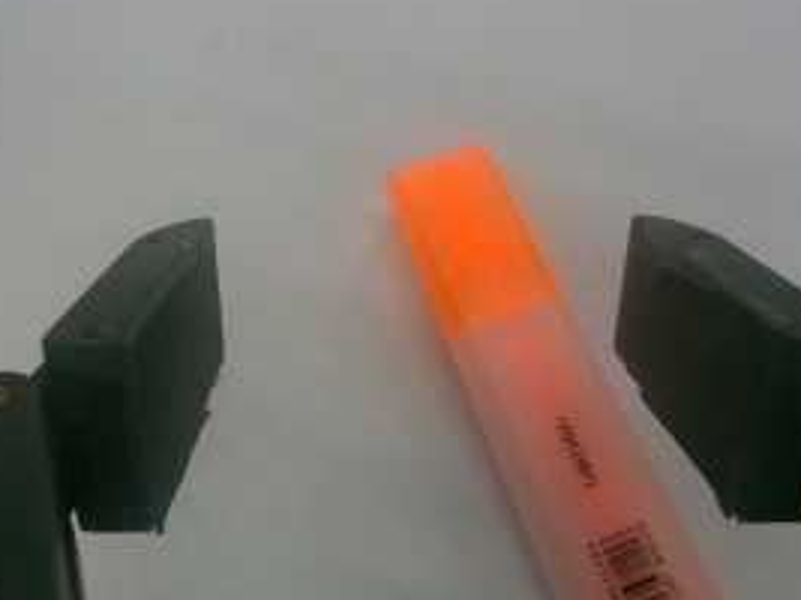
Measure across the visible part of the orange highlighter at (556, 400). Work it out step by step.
True size ≈ 2.3 cm
Opposite edges: (488, 436), (602, 376)
Apparent size = √((602 − 488)² + (436 − 376)²) = 129 px
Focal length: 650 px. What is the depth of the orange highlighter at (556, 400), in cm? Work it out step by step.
Distance = focal length × true size / apparent size = 650 × 2.3 / 129 = 11.6 cm
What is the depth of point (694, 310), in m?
0.085
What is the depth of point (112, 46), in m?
0.182
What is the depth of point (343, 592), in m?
0.119
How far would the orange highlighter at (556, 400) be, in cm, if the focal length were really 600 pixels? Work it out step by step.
Distance = focal length × true size / apparent size = 600 × 2.3 / 129 = 10.7 cm
